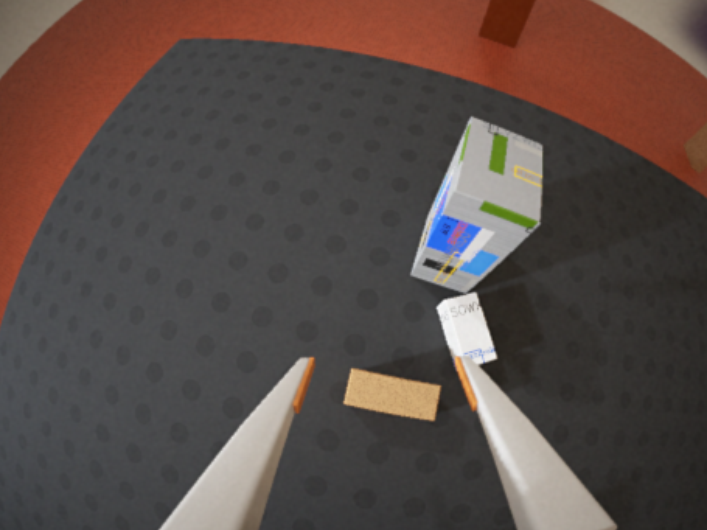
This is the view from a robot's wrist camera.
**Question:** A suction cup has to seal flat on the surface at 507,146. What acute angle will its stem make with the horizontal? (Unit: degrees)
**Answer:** roughly 90°

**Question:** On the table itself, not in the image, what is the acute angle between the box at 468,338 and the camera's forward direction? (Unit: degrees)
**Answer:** roughly 15°

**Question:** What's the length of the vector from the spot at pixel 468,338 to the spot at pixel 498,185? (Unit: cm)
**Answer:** roughly 11 centimeters

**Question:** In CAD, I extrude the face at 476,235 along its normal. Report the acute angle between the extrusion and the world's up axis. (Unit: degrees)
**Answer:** roughly 90°

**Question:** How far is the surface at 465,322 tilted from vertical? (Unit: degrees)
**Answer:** roughly 90°

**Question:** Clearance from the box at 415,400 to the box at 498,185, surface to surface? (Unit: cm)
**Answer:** roughly 8 centimeters

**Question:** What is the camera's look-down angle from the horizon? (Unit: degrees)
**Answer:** roughly 69°

